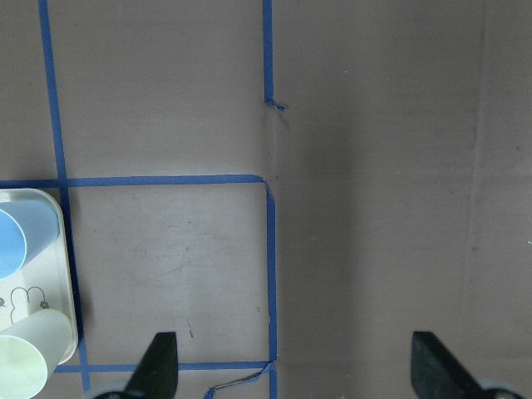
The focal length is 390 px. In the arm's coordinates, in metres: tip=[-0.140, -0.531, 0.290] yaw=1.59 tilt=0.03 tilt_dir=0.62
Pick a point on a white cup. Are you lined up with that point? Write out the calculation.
White cup: at (34, 345)
Spot straight below the gripper: (276, 215)
Gap right in the image ≈ -0.253 m
Gap up in the image ≈ -0.115 m
Image right, in the arm's axes = (cos(yaw), sin(yaw)) = (cos(1.59), sin(1.59)) = (-0.019, 1.000)
Image up, in the arm's axes = (-sin(yaw), cos(yaw)) = (-1.000, -0.019)
Move = gap right · image right + gap up · image up = -0.253 · (-0.019, 1.000) + (-0.115) · (-1.000, -0.019) = (0.120, -0.251) m
Goal = tip + move = (-0.140, -0.531) + (0.120, -0.251) = (-0.020, -0.782) m
Distance to move = √(0.120² + (-0.251)²) = 0.278 m
Lined up (within 0.02 m)? 0.278 ≥ 0.02, so no
